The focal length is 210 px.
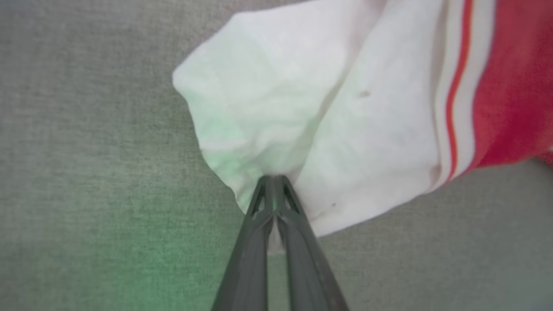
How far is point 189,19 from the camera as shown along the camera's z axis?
0.084 metres

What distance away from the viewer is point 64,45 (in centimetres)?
7.5

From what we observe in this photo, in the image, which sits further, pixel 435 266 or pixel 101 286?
pixel 435 266

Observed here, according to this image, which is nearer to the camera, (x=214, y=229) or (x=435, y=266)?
(x=214, y=229)

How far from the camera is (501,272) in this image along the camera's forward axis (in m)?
0.125

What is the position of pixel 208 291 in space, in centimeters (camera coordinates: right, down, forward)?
(-2.9, 6.2, 9.0)

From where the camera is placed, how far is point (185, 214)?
0.276 feet

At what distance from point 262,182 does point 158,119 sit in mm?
46

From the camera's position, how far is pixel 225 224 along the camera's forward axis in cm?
8.8

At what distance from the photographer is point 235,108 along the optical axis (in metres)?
0.081

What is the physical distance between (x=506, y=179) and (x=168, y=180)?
188 millimetres

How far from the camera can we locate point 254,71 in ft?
0.269

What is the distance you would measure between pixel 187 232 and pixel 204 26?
8.3cm

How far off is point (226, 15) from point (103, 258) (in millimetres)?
109

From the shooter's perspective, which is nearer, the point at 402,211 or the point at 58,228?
the point at 58,228

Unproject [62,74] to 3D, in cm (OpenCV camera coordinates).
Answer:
(-7.8, -2.6, 7.4)

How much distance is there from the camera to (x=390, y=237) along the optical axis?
0.110m

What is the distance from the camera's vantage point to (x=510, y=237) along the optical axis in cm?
12.4

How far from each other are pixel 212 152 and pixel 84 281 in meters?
0.072

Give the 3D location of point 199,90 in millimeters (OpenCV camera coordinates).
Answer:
(-29, -21, 80)

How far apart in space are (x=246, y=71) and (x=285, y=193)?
0.049 m
